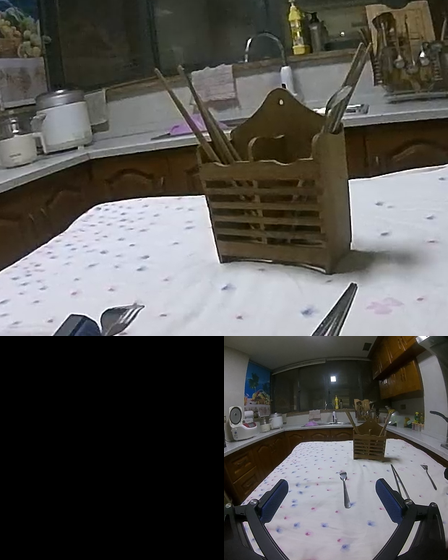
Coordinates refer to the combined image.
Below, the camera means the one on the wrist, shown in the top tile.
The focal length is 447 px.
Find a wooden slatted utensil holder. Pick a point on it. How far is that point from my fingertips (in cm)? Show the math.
Where the fingertips would meet: pixel (288, 312), depth ≈ 12.9 cm
Wooden slatted utensil holder: pixel (279, 212), depth ≈ 45.1 cm
Forward = object depth − fingertip depth = 45.1 − 12.9 = 32.2 cm
Right of the fingertips ≈ -0.6 cm
Down from the fingertips ≈ -1.4 cm
Straight-line distance = √(forward² + right² + down²) = √(32.2² + (-0.6)² + (-1.4)²) = 32.2 cm
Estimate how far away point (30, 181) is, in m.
1.327
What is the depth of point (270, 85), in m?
1.997
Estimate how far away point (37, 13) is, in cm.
220.4
